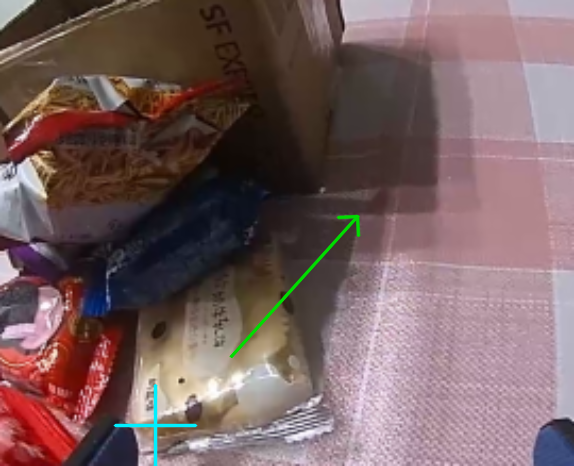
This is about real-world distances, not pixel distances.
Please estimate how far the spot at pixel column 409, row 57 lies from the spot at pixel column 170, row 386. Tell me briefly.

267 millimetres or so.

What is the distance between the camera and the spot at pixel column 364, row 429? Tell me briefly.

Depth: 155 millimetres.

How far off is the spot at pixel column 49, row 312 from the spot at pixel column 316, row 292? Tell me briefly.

approx 119 millimetres

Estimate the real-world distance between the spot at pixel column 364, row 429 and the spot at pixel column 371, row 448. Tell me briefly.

Looks like 8 millimetres.

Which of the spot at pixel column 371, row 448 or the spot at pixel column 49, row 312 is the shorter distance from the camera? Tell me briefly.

Closer: the spot at pixel column 371, row 448

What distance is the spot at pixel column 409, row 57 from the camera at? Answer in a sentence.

That's 317 millimetres.

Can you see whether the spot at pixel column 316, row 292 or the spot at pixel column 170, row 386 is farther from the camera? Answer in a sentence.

That would be the spot at pixel column 316, row 292.

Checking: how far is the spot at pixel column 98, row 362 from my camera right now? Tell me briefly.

190 millimetres, roughly.

